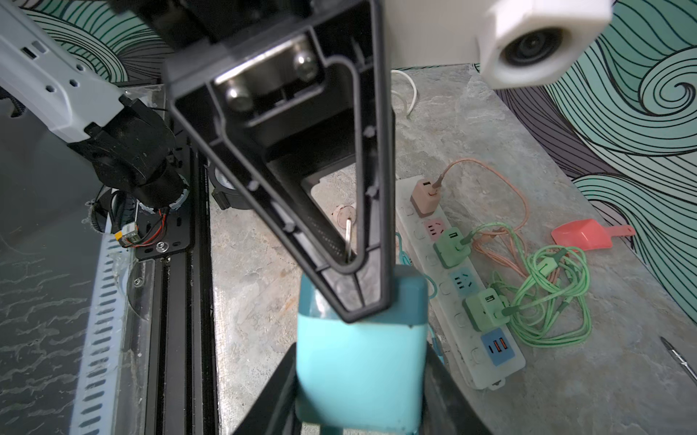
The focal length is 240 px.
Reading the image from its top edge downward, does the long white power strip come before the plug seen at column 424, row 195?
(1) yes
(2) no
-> 2
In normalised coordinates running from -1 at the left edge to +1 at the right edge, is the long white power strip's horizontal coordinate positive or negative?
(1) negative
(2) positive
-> 2
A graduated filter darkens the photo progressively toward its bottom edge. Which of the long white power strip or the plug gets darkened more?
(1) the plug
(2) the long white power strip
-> 2
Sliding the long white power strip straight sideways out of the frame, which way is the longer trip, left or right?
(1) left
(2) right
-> 1
